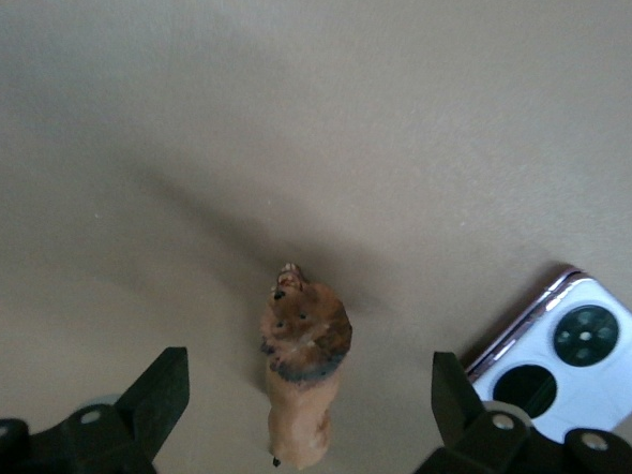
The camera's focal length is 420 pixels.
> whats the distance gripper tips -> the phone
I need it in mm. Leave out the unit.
126
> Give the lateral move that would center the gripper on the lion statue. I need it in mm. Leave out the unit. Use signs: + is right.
-2
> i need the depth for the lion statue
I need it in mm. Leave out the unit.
151
